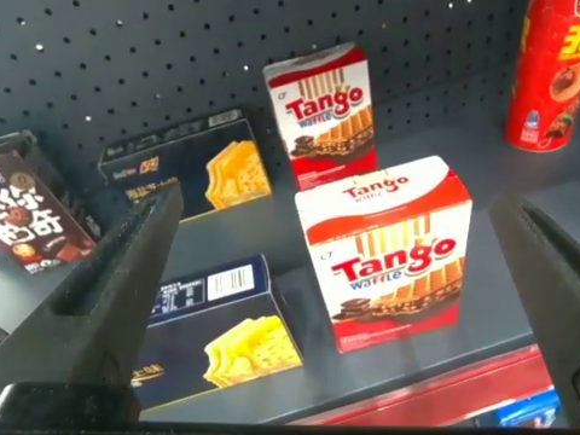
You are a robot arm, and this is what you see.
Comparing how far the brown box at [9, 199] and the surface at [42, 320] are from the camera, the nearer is the surface at [42, 320].
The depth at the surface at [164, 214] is 4.4 in.
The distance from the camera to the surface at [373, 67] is 17.6 in.
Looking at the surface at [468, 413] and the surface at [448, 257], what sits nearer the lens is the surface at [448, 257].
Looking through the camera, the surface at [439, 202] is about 9.0 in away.
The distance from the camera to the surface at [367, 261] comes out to 9.6 in.
